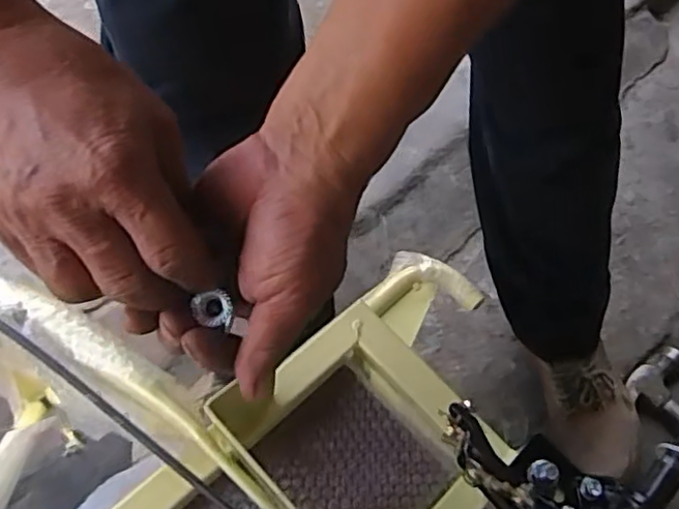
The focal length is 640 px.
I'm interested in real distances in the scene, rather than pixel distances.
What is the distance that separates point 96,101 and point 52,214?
49 mm

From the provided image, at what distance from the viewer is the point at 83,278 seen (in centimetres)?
30.8

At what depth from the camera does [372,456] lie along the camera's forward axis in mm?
465

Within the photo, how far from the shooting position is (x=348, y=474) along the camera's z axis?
460mm

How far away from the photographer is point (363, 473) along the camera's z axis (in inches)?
18.08

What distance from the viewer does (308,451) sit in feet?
1.540

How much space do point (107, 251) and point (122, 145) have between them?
4.5 cm

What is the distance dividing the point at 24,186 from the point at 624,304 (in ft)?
2.414

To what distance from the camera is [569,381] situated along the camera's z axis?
67.8 centimetres

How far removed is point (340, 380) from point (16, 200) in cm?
26.4

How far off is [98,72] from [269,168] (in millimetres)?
78

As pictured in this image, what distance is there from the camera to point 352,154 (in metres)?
0.303

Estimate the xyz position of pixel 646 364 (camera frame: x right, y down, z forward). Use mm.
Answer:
(386, 140, 748)

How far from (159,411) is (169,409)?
0.035ft

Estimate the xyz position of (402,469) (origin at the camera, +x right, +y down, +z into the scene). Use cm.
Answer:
(4.9, 15.0, 45.8)

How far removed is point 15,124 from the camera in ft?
0.942

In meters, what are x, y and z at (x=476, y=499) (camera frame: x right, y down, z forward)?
(0.095, 0.164, 0.428)

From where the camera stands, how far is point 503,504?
1.205 ft
